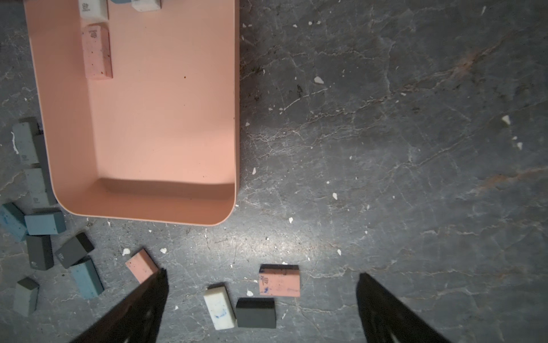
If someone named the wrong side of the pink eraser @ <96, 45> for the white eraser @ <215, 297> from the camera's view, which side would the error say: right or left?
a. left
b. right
a. left
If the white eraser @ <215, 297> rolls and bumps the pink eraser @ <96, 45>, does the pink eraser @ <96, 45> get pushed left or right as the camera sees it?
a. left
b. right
a. left
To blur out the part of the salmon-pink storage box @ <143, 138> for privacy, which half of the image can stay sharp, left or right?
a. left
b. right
b. right
